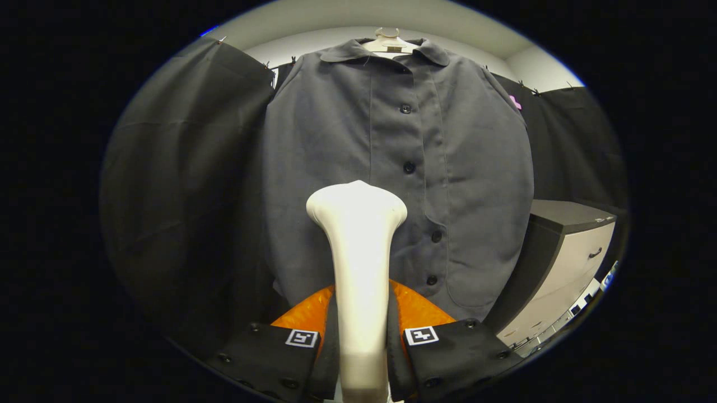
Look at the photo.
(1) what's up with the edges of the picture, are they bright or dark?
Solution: dark, black around a round view
(2) Are the camera and the steamer seen at x=358, y=246 less than 0.07 m apart? Write 1 for yes and 0 for no.
Solution: 0
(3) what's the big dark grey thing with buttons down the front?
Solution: a collared shirt or jacket
(4) Any idea how far the steamer seen at x=358, y=246 is from the shirt seen at x=391, y=168? A rough figure will do.
Solution: 0.15 m
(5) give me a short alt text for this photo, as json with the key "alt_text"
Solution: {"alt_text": "a gripper holding a white handheld tool in front of a dark grey button-up garment on a hanger"}
(6) Can you tell how far the shirt seen at x=391, y=168 is from the camera? A rough figure will do.
Solution: 0.23 m
